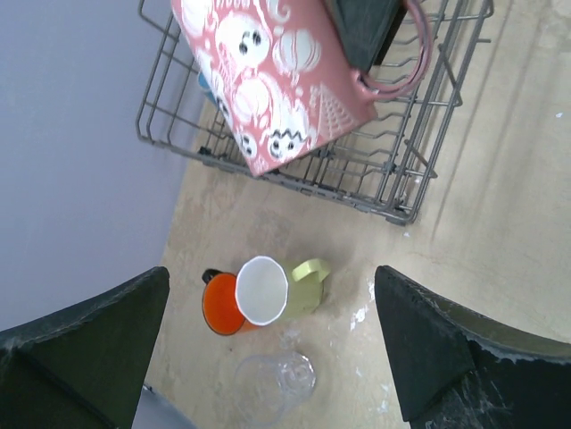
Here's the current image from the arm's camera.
Input: A helper must lay a rope straight from the camera to one object. Which requires the shortest rope, the pink mug at (276,80) or the pale yellow-green mug at (299,290)?
Output: the pink mug
Input: Would the orange cup at (220,305) need a longer hook than the pink mug at (276,80) to pull it in to the camera?
Output: yes
